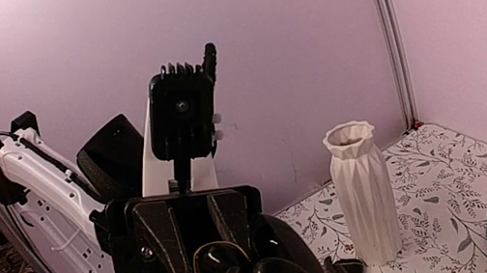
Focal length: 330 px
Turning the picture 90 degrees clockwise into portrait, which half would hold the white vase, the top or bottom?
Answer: bottom
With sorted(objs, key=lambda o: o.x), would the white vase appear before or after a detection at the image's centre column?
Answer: after
